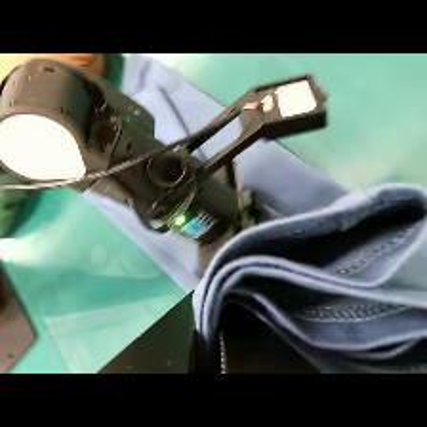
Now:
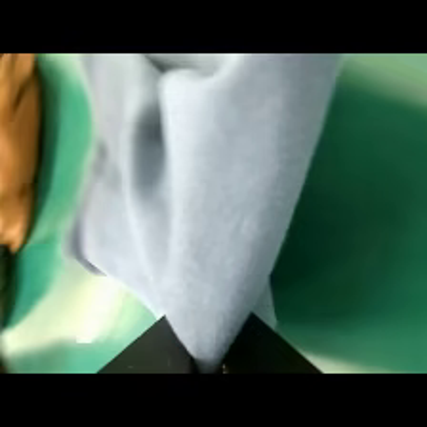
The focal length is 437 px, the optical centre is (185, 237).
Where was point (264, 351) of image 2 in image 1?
on the gripper
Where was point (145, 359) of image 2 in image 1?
on the gripper
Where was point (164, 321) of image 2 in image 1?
on the gripper
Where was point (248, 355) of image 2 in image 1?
on the gripper
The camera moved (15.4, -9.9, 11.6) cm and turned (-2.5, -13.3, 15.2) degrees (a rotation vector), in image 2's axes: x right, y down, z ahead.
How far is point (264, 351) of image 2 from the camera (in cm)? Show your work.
Same point in image 1: it moves with the camera, so can't triangulate
Depth by eye ≈ 11.7 cm
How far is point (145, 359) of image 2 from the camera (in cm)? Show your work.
Same point in image 1: it moves with the camera, so can't triangulate
Depth by eye ≈ 10.9 cm
